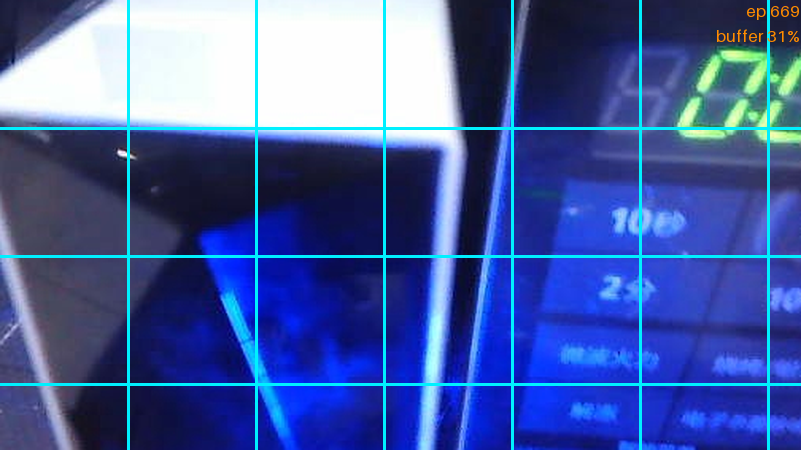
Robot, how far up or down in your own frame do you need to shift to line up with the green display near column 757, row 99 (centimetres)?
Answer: up: 3.4 centimeters
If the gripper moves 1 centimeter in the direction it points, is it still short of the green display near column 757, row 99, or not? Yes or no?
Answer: yes
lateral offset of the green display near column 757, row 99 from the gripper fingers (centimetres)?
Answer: right: 6.9 centimeters
